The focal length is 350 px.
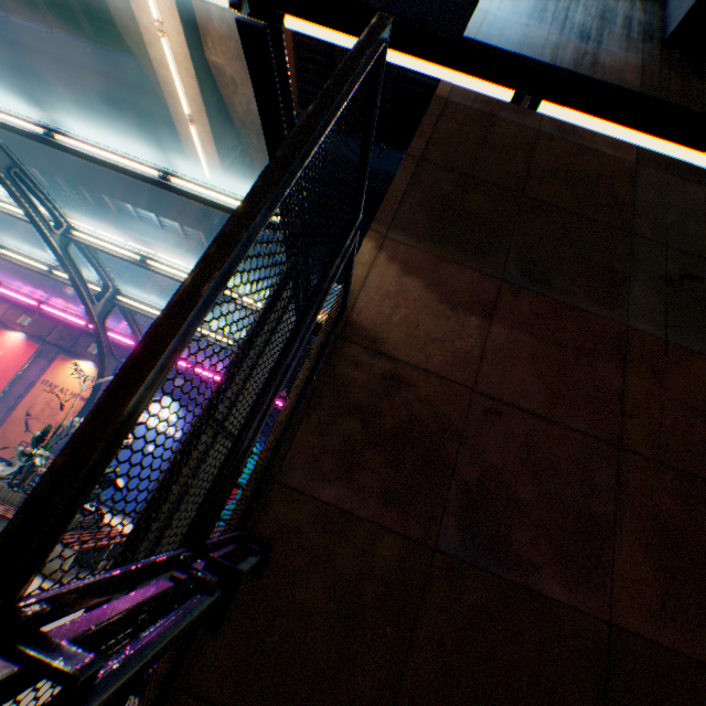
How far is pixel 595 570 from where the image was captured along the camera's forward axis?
305 cm

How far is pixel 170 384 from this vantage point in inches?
602

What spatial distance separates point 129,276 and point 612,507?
1881 inches

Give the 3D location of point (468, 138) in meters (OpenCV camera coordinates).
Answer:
(1.70, -3.16, 5.20)

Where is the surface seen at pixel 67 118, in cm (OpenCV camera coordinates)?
(-1501, -1234, 1858)

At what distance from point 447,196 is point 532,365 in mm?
2469

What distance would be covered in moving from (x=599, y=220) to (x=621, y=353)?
2.00 m

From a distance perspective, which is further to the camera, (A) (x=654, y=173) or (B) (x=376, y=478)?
(A) (x=654, y=173)

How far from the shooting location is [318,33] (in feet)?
10.0

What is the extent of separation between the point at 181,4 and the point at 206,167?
494 centimetres

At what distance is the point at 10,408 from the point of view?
47.0 feet

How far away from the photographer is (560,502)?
325cm

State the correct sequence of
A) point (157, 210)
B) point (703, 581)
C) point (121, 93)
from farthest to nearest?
1. point (157, 210)
2. point (121, 93)
3. point (703, 581)

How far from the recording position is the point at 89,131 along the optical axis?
18.8 meters

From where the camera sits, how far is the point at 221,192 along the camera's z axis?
20.2ft

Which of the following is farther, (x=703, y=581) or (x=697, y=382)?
(x=697, y=382)

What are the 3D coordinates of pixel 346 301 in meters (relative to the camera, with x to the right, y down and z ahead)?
(-0.06, -0.52, 3.55)

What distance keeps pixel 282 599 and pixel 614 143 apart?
7.44m

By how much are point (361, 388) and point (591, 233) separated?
3809 mm

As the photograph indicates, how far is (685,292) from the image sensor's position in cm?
440

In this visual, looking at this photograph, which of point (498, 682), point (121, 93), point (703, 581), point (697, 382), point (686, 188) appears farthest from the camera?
point (121, 93)

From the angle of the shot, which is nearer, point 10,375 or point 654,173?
point 654,173

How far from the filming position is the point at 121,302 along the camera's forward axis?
1230 cm
